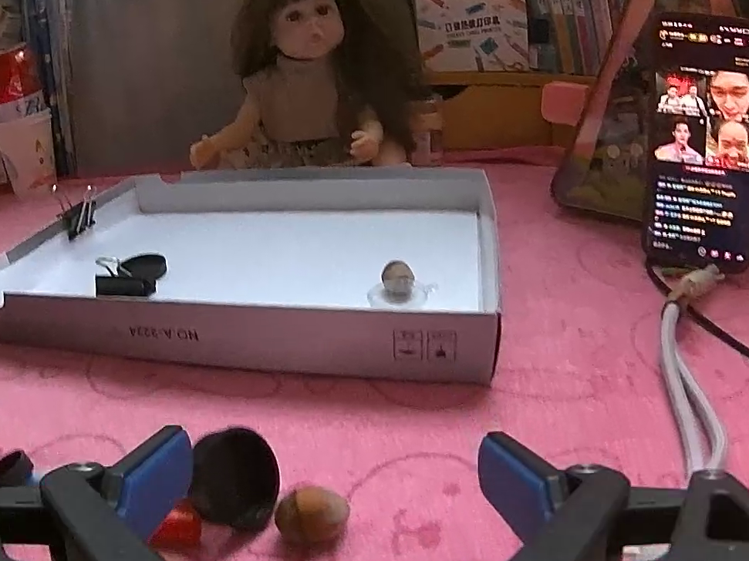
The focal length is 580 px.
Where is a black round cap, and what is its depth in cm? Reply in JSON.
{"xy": [236, 478], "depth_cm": 17.5}
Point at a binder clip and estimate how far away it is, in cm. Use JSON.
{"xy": [124, 278], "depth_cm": 32.5}
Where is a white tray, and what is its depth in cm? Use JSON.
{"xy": [271, 344], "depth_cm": 25.4}
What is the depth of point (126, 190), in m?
0.471
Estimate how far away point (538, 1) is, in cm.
52.6
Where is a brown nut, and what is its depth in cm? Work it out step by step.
Pixel: (313, 513)
Opposite edges: (274, 516), (348, 516)
Size in the image = 348 - 274 = 74 px
True size: about 2.3 cm
Distance from the camera = focal length * true size / size in the image = 580 * 2.3 / 74 = 18.0 cm
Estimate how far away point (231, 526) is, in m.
0.178
